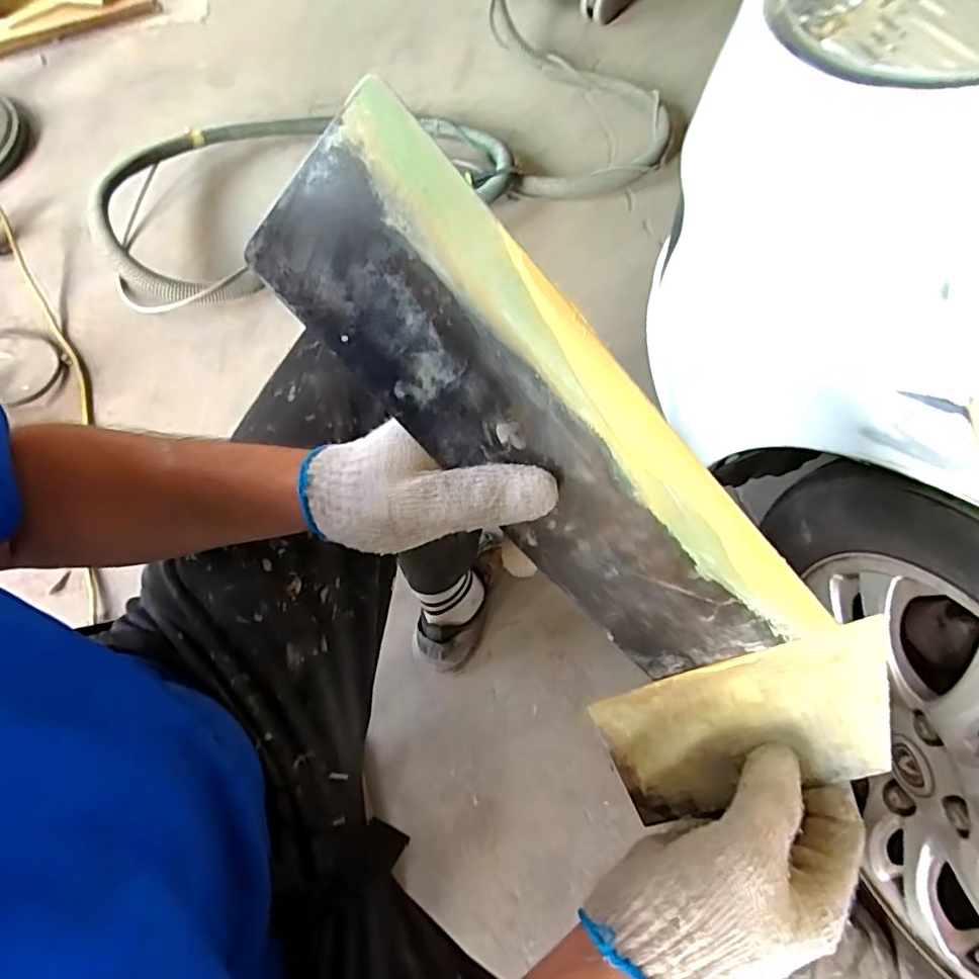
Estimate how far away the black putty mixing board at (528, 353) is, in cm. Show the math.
Edge pixels: (307, 155), (729, 657)
Real size: about 28.0 cm
Size in the image = sqrt((729 - 307)^2 + (657 - 155)^2) = 656 px
Focal length: about 590 px
Depth = focal length * real size / size in the image = 590 * 28.0 / 656 = 25.2 cm
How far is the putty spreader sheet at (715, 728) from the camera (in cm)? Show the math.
Edge pixels: (610, 759), (888, 692)
Real size: about 14.2 cm
Size in the image = sqrt((888 - 610)^2 + (759 - 692)^2) = 286 px
Depth = focal length * real size / size in the image = 590 * 14.2 / 286 = 29.3 cm
